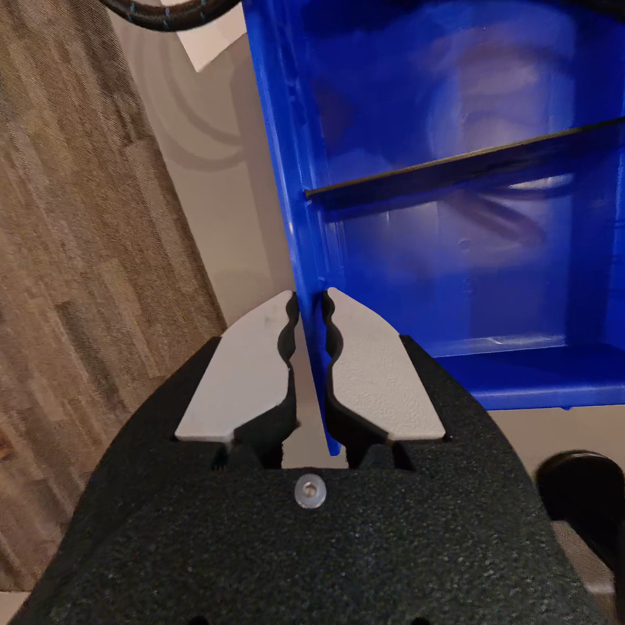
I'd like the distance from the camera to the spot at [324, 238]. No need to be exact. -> 7 inches.
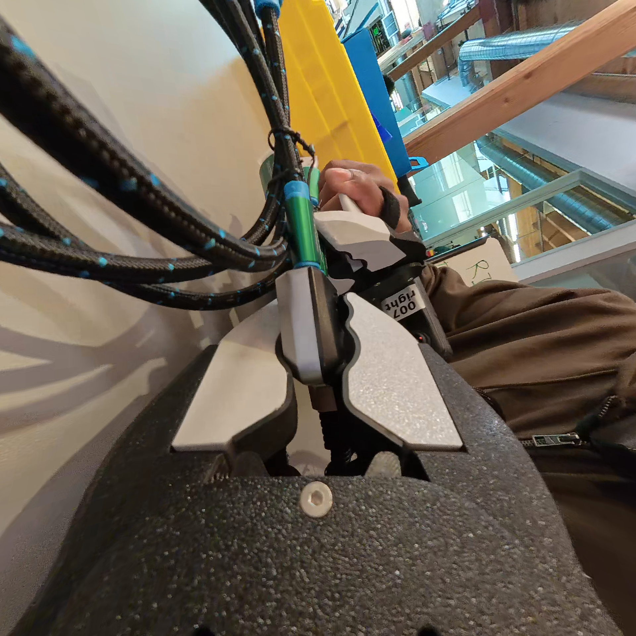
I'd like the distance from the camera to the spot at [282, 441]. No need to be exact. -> 3 inches.
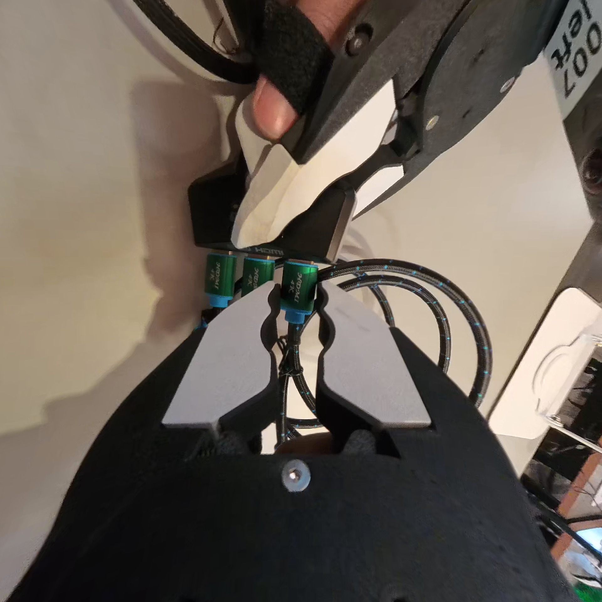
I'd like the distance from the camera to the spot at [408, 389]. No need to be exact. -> 3 inches.
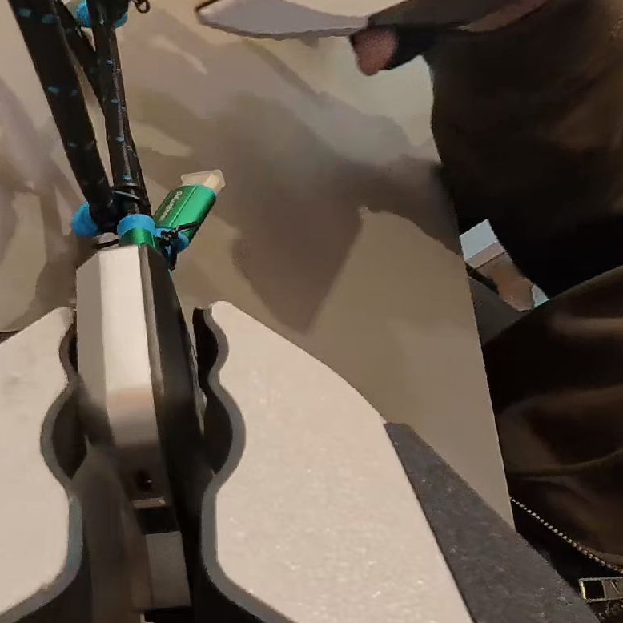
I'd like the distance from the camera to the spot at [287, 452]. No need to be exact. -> 4 inches.
